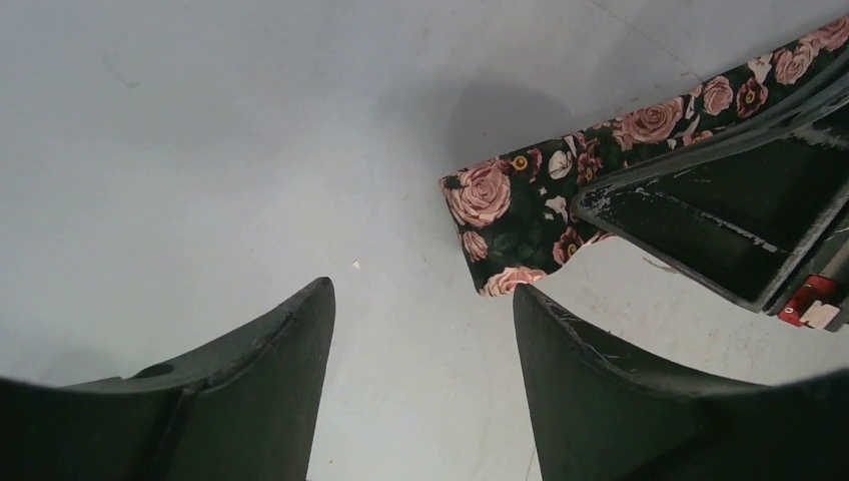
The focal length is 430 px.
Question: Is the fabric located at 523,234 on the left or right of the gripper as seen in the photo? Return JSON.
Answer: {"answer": "right"}

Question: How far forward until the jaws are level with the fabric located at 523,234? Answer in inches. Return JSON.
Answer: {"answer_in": 1.7}

